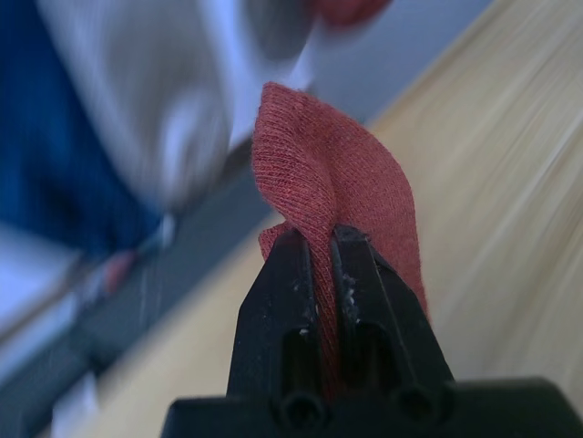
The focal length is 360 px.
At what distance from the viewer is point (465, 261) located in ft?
0.695

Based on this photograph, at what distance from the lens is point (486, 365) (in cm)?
17.9

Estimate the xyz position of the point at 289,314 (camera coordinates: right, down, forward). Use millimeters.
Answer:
(-1, 17, 65)

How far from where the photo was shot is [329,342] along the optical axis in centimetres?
7.5

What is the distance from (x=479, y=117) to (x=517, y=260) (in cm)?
10.9

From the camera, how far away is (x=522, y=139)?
0.799 ft

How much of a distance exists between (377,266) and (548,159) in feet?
0.735

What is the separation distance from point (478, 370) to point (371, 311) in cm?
15.1

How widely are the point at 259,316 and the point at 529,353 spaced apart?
17.4 cm

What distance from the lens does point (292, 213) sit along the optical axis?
8.8 cm

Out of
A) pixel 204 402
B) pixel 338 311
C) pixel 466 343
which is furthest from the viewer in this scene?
pixel 466 343

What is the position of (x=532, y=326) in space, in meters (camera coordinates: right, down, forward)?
(0.124, 0.056, 0.183)

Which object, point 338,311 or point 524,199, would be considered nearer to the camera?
point 338,311

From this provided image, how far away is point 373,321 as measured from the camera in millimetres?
63

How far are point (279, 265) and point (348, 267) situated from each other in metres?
0.015

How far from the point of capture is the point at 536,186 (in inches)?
8.92

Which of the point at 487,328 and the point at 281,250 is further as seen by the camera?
the point at 487,328

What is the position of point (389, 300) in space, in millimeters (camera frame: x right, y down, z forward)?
(18, 16, 68)

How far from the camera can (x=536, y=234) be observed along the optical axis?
0.689 ft

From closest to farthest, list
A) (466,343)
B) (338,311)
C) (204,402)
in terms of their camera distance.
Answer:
(204,402) → (338,311) → (466,343)

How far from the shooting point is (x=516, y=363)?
0.577 feet

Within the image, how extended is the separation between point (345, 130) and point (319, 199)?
1.68 inches

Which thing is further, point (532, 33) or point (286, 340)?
point (532, 33)
